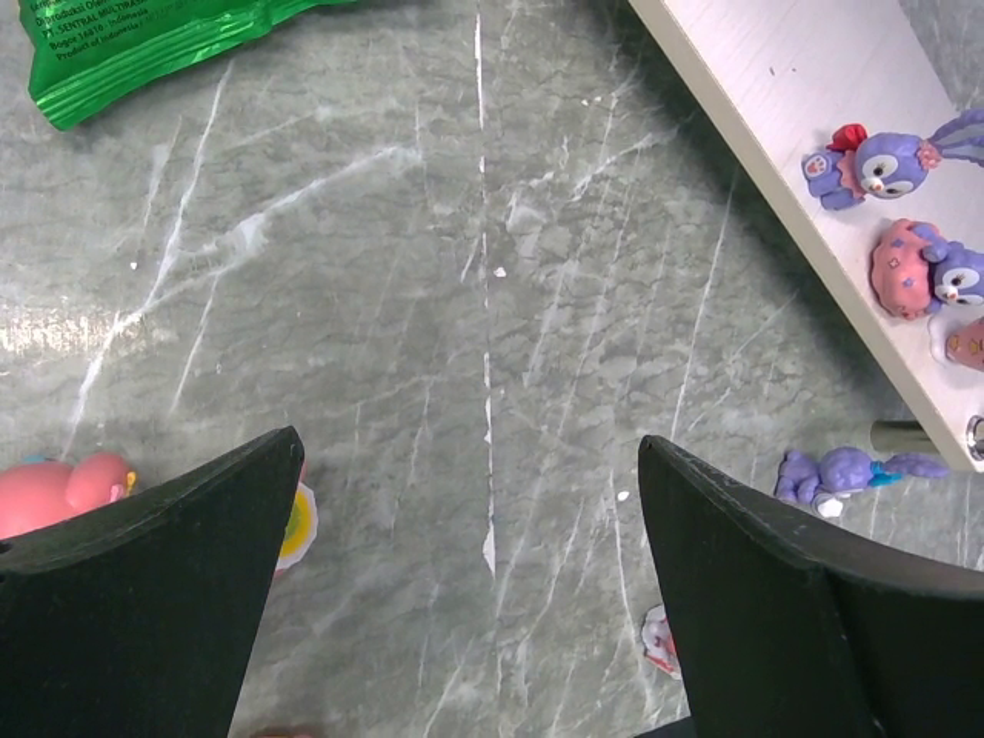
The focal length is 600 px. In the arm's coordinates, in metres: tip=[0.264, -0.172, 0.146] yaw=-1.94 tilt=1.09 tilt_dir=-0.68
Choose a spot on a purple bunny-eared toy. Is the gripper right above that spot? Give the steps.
Purple bunny-eared toy: at (846, 469)
Spot straight below the gripper: (324, 445)
Offset right in the picture ≈ 0.304 m
Offset up in the picture ≈ -0.010 m
Picture right, in the arm's axes = (cos(yaw), sin(yaw)) = (cos(-1.94), sin(-1.94)) = (-0.361, -0.933)
Picture up, in the arm's axes = (-sin(yaw), cos(yaw)) = (0.933, -0.361)
Move = offset right × picture right + offset up × picture up = 0.304 × (-0.361, -0.933) + (-0.010) × (0.933, -0.361) = (-0.119, -0.280) m
Target = tip + move = (0.264, -0.172) + (-0.119, -0.280) = (0.145, -0.452) m
Length of the move = √((-0.119)² + (-0.280)²) = 0.304 m
Lined up (within 0.02 m)? 0.304 ≥ 0.02, so no
